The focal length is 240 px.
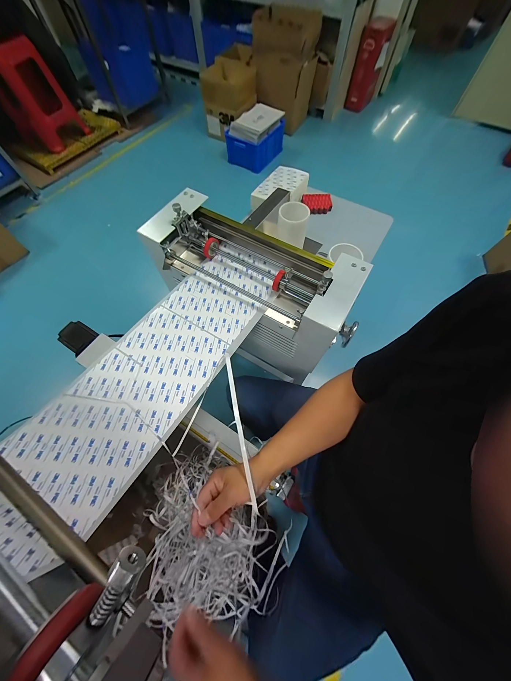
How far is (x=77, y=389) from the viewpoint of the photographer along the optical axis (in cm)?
42.3

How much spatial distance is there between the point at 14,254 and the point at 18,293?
262 mm

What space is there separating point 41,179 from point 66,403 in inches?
92.89

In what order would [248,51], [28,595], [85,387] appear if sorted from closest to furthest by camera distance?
[28,595], [85,387], [248,51]

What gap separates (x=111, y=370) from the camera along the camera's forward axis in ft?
1.454

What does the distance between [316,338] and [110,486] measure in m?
0.435

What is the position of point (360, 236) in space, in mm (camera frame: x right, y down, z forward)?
(448, -446, 1014)

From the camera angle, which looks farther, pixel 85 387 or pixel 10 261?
pixel 10 261

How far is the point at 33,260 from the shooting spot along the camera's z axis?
1.642 metres

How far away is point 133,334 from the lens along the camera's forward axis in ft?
1.586

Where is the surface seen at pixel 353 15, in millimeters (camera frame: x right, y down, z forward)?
(603, -2005, 1458)

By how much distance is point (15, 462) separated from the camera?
353 mm

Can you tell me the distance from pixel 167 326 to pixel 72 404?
0.211m

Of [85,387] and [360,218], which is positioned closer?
[85,387]

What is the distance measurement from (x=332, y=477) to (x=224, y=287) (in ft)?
1.407

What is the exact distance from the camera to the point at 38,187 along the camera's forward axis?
5.970 ft

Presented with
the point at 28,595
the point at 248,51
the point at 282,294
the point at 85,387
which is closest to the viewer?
the point at 28,595

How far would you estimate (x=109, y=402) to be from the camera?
0.411 metres

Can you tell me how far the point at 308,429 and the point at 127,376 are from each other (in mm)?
337

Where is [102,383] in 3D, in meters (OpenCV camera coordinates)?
(-0.278, 0.077, 0.430)

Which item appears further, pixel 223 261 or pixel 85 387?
pixel 223 261

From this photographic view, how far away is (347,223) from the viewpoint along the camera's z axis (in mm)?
974

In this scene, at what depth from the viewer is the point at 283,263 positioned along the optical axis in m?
0.564
